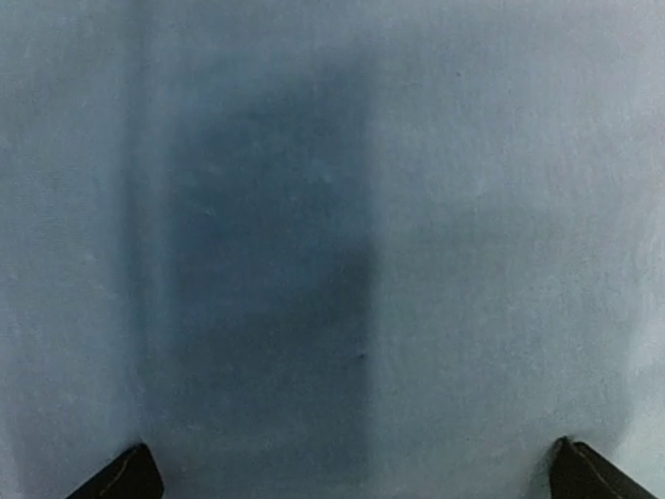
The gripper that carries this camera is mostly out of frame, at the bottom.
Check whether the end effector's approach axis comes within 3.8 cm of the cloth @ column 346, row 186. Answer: No
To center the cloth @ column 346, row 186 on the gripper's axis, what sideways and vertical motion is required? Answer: 0.2 cm left, 5.5 cm up.
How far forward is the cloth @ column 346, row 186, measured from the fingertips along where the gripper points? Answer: 2.5 cm forward.
